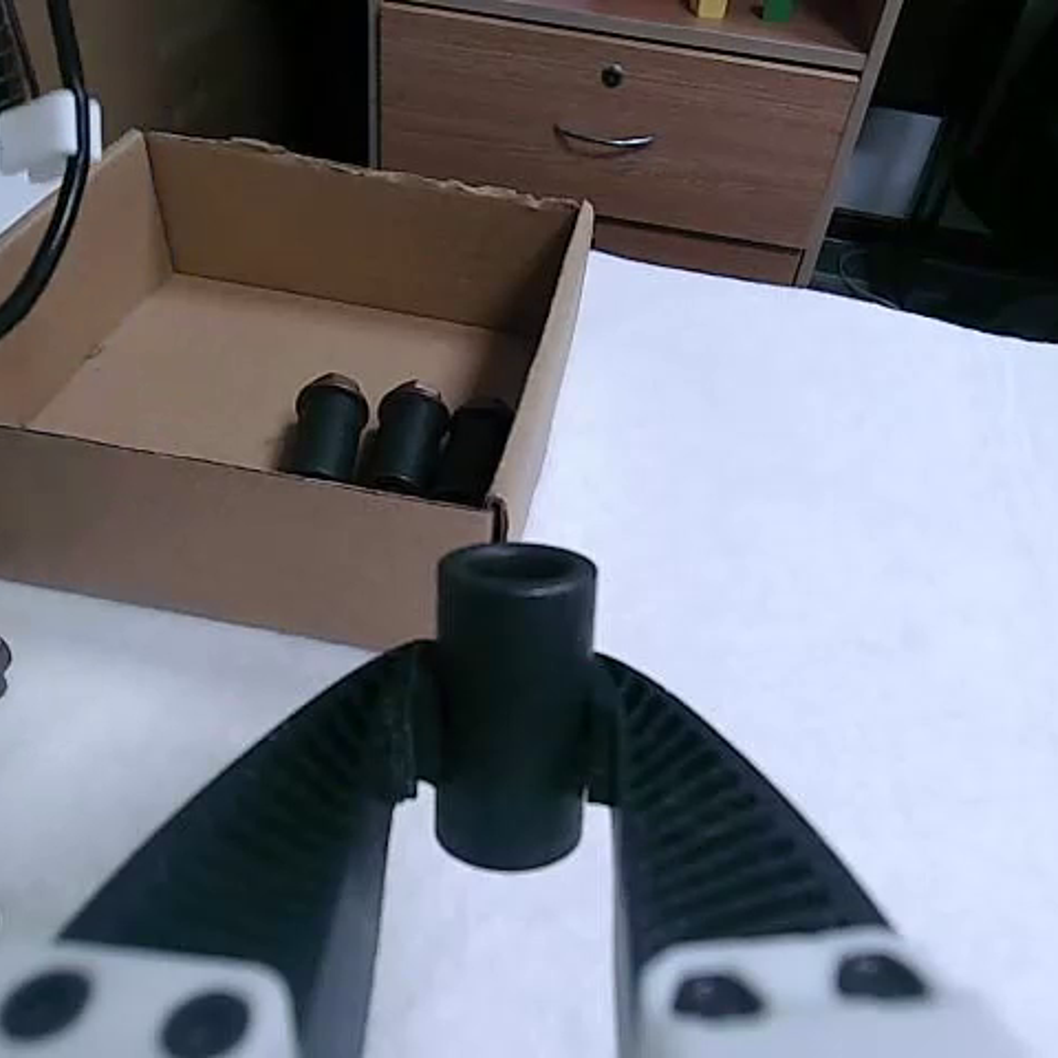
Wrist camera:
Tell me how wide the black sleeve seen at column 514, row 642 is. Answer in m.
0.020 m
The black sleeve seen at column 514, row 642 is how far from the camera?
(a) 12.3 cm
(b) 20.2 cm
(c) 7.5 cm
(a)
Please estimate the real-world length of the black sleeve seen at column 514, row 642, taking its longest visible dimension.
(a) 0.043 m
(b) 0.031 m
(a)
